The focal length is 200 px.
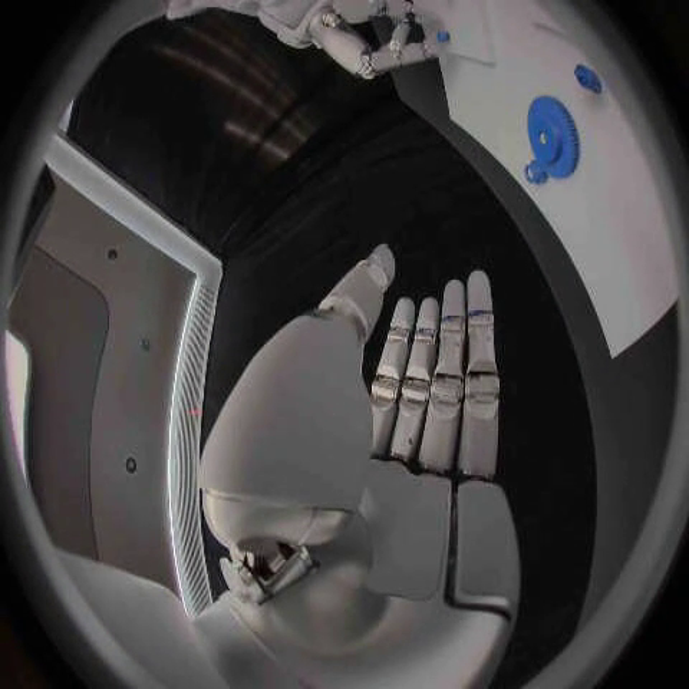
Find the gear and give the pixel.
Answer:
(550,132)

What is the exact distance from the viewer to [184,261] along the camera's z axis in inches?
49.06
